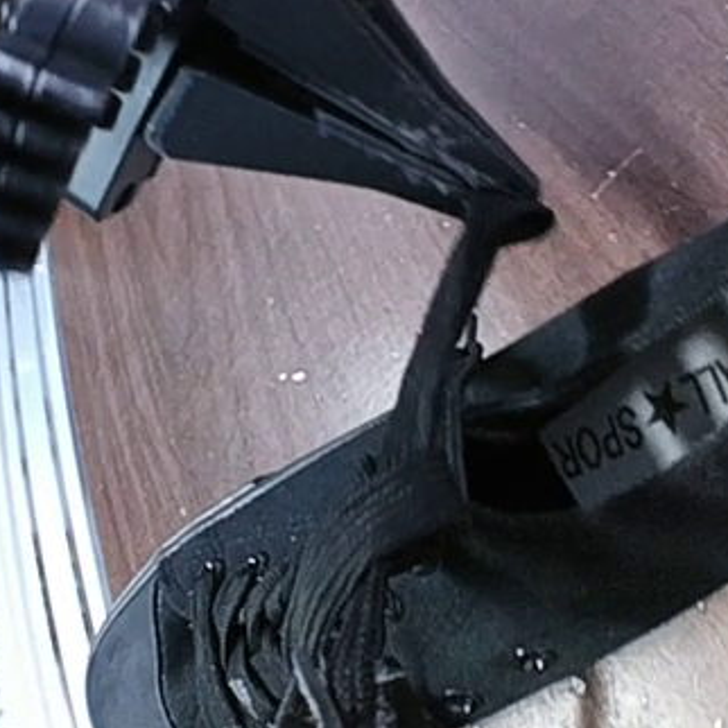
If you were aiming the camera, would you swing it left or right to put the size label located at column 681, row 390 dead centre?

Right

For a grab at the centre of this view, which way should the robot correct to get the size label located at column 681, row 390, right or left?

Right

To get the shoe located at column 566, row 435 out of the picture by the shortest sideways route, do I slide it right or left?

Right

